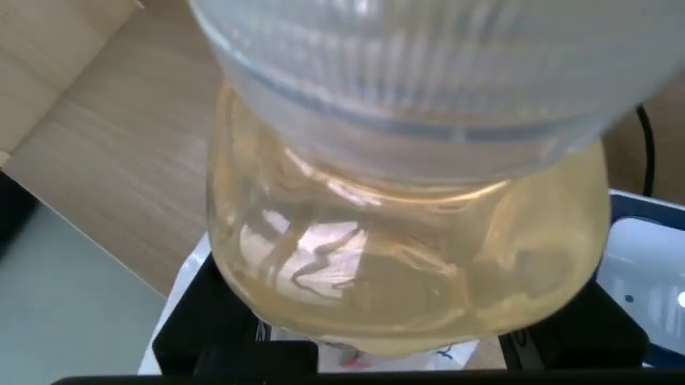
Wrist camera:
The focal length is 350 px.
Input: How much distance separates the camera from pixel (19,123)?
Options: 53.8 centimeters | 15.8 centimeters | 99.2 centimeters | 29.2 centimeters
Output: 53.8 centimeters
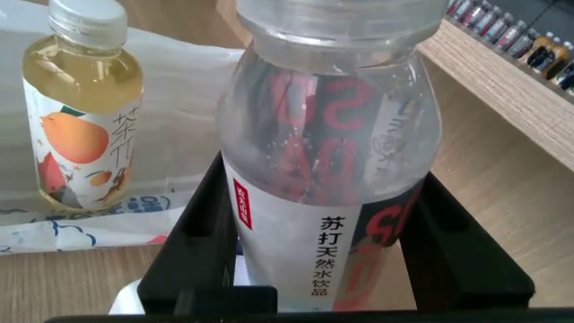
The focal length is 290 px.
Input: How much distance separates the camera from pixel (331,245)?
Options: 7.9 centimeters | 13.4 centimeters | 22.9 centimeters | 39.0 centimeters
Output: 7.9 centimeters
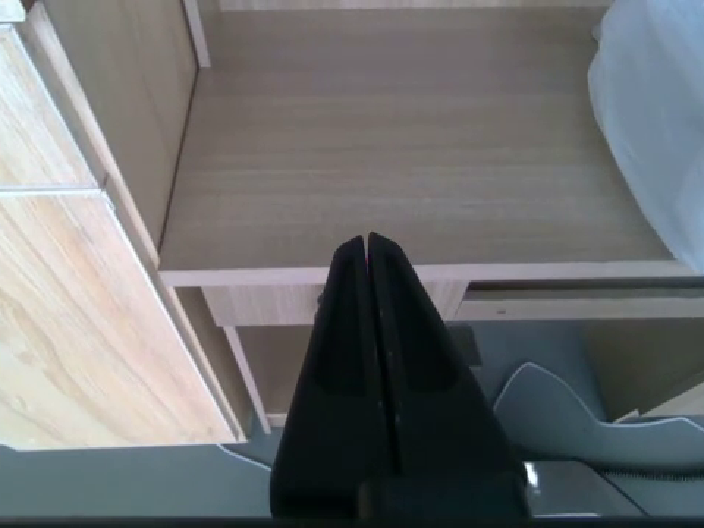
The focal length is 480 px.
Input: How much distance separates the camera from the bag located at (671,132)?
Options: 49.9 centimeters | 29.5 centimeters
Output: 49.9 centimeters
